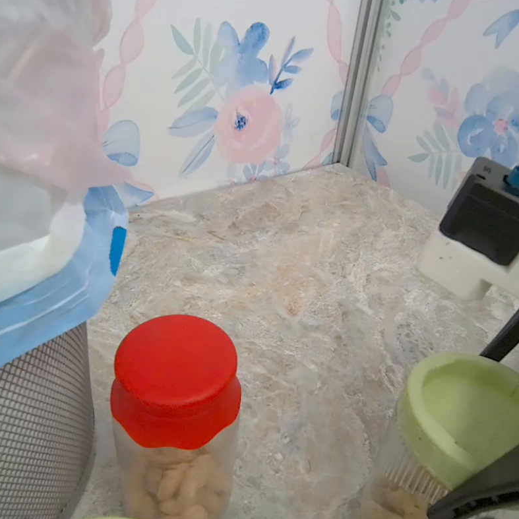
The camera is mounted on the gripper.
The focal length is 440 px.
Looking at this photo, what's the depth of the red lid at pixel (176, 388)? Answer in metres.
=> 0.217 metres.
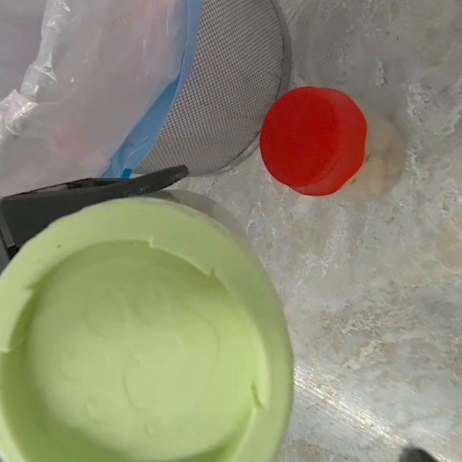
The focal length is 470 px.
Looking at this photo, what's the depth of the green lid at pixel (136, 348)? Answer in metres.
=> 0.117 metres.
